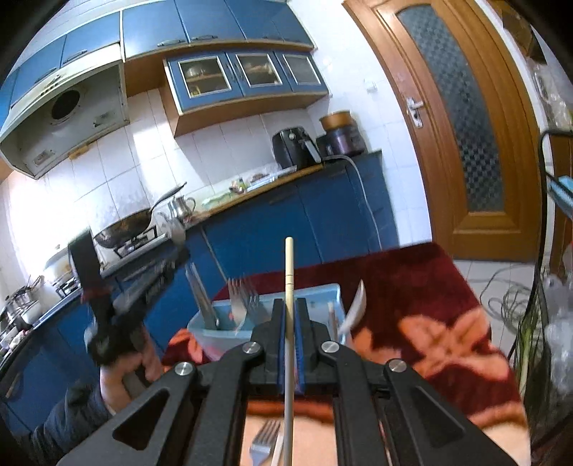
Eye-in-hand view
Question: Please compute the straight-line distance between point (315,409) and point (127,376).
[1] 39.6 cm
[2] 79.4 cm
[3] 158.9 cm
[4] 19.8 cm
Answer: [4]

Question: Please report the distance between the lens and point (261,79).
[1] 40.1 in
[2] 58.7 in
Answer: [1]

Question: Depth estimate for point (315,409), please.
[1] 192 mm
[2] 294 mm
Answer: [1]

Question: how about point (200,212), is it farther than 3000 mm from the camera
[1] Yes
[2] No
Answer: [2]

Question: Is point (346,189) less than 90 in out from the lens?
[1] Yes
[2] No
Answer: [1]

